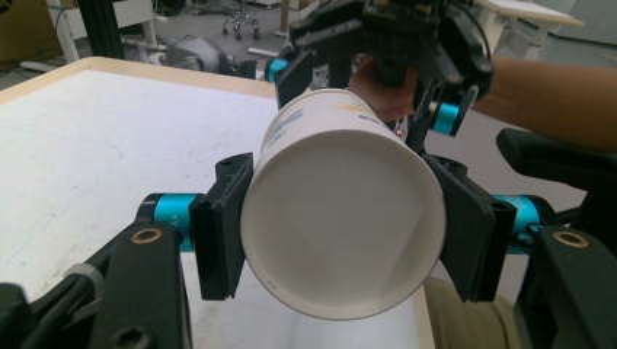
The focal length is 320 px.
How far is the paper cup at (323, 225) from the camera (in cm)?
8.4
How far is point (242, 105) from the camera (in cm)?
47.8
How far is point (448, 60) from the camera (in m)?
0.180
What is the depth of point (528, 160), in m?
0.338
